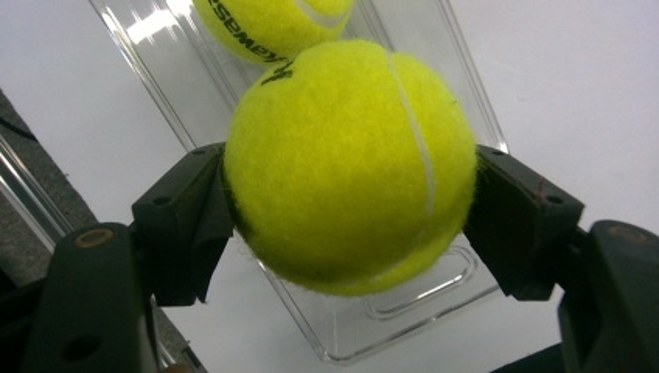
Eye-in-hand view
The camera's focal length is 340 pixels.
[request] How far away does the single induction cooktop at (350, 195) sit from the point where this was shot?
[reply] Can't see any single induction cooktop
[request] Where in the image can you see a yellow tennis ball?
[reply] (350, 167)
